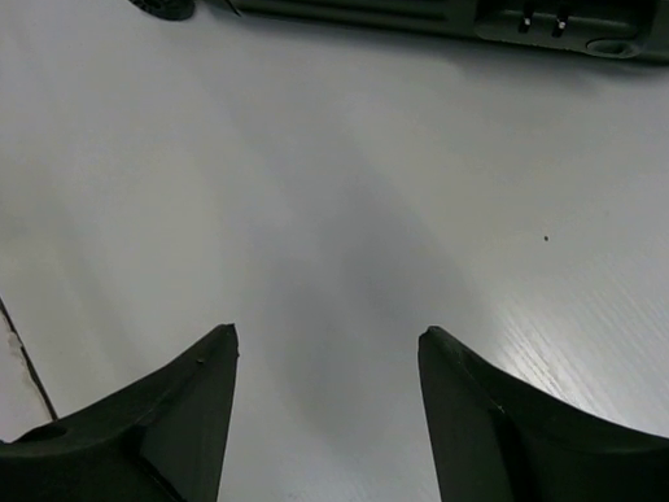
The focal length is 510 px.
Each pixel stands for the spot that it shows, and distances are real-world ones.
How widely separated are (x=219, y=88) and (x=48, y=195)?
0.16 m

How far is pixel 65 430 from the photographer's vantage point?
76mm

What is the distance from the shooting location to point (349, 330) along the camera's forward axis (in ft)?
1.07

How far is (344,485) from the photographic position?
0.31 meters

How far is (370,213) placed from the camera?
336mm

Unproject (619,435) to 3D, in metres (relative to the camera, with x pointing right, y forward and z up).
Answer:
(0.041, 0.071, -0.026)

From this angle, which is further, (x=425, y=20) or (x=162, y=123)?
(x=162, y=123)

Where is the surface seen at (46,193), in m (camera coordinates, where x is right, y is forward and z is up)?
(-0.232, 0.408, 0.046)

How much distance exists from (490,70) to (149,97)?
253mm

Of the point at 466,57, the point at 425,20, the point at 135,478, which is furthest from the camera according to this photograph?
the point at 466,57

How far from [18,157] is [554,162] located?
1.351ft

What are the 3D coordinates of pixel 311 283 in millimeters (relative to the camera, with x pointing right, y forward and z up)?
(-15, 339, -22)

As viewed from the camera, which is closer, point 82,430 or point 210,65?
point 82,430

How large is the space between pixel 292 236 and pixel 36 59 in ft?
0.93

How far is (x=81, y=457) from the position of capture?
0.06 metres

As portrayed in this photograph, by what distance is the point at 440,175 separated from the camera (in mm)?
329

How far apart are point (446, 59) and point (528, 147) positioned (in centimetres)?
8.1

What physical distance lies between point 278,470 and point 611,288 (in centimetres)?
23.2

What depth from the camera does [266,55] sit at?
1.233ft

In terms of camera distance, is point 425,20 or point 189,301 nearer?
point 425,20

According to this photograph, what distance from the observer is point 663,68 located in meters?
0.30

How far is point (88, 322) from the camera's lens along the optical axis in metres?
0.38

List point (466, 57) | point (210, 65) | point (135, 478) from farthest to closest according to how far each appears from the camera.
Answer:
1. point (210, 65)
2. point (466, 57)
3. point (135, 478)
